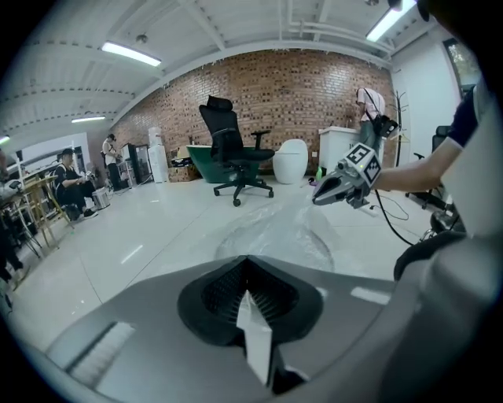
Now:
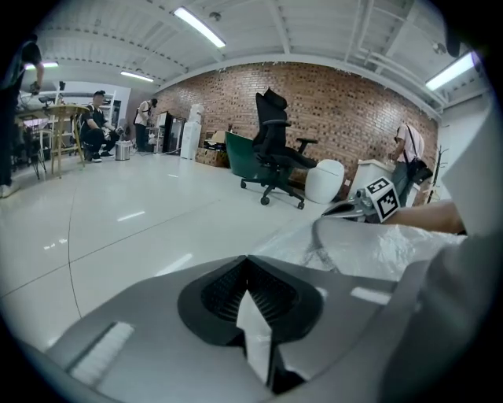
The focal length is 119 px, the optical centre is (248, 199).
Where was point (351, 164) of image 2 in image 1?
[313, 136]
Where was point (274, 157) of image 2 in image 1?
[233, 162]
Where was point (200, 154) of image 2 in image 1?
[172, 174]
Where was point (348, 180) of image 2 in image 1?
[314, 152]
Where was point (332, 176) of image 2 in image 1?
[295, 156]
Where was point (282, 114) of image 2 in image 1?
[231, 115]
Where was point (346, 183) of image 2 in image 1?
[314, 154]
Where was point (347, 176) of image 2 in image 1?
[312, 149]
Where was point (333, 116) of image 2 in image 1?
[283, 97]
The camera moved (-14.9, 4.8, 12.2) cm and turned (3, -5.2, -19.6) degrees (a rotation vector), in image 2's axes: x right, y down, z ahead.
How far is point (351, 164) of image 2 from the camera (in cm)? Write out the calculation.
Match in image 1: (313, 136)
Lens distortion: too large to triangulate
Depth ≈ 156.4 cm
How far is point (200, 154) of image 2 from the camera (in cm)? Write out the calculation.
Match in image 1: (172, 174)
Lens distortion: too large to triangulate
Depth ≈ 227.2 cm
